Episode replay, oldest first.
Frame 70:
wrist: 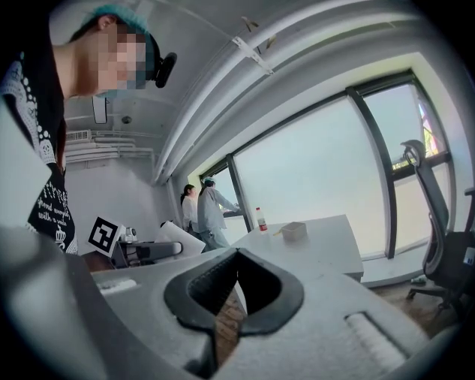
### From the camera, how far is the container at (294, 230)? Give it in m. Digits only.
0.60

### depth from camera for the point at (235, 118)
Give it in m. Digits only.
1.16

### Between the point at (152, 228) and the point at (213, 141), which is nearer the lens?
point at (213, 141)

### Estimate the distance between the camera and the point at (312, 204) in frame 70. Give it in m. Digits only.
1.08

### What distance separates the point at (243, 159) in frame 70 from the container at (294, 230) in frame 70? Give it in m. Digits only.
1.25

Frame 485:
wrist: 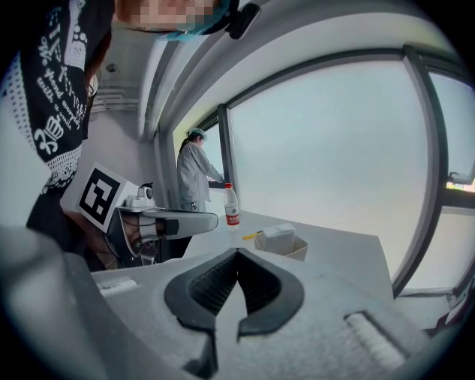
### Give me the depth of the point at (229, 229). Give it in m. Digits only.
0.50

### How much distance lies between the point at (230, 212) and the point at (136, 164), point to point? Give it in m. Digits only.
2.49

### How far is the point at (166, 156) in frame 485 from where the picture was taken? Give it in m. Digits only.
1.96

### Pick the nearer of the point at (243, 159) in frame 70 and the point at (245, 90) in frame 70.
point at (245, 90) in frame 70

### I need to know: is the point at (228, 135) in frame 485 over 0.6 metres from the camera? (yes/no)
Yes

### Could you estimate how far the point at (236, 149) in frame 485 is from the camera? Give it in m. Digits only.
1.17

